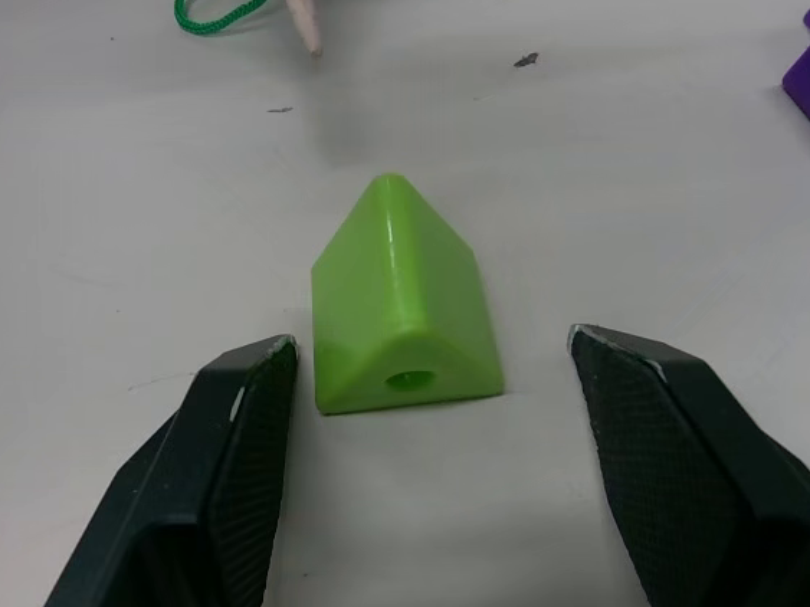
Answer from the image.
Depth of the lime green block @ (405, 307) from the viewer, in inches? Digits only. 3.2
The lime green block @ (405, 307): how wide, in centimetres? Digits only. 3.2
